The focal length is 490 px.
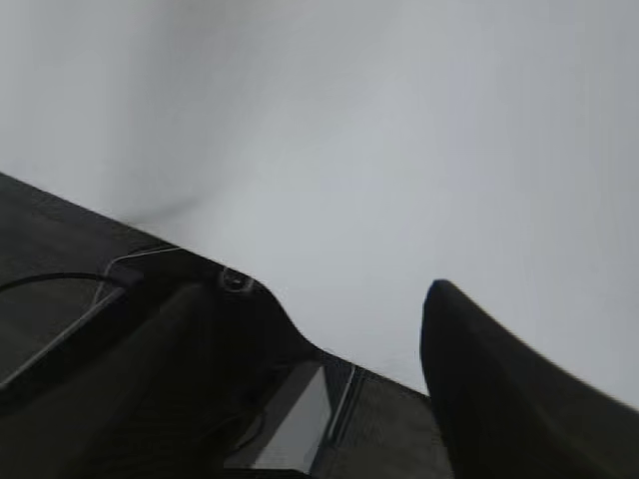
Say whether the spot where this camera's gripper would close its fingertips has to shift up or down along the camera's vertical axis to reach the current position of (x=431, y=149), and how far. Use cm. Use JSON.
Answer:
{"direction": "up", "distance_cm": 6.7}

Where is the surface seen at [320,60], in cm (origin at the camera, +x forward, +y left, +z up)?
(29.7, 0.0, 9.7)

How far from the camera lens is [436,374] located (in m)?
0.11

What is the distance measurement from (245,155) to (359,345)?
5.34 inches

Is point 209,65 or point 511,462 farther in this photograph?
point 209,65

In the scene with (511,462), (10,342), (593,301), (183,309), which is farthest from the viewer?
(10,342)

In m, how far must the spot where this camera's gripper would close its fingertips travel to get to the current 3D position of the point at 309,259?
0.17

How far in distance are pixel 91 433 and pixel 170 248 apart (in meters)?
0.27

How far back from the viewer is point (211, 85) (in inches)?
12.23

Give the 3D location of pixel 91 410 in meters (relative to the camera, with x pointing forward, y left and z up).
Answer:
(0.070, 0.033, -0.027)

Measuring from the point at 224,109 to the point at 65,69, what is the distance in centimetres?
11.8

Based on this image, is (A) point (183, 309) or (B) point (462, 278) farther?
(B) point (462, 278)

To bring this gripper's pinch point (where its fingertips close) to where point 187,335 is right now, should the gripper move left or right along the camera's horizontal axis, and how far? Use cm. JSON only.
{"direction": "left", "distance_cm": 2.6}

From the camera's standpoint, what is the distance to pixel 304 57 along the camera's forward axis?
0.30 meters

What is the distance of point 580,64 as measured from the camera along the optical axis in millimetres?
268

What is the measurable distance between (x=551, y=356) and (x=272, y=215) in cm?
17.7

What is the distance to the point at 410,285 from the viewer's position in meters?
0.28

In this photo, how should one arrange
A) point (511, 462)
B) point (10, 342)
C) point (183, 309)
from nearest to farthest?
1. point (511, 462)
2. point (183, 309)
3. point (10, 342)

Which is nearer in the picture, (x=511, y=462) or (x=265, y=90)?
(x=511, y=462)

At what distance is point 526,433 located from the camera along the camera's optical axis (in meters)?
0.07

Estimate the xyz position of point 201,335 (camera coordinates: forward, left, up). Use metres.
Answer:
(0.111, 0.027, -0.026)

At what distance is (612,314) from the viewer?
264mm

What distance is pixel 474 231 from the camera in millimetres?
278

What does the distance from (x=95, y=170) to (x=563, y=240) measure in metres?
0.29

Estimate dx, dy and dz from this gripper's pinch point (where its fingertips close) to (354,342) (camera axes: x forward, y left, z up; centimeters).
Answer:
(16.9, -2.1, -4.6)

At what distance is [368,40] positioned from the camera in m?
0.29

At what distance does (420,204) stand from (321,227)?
2.36 inches
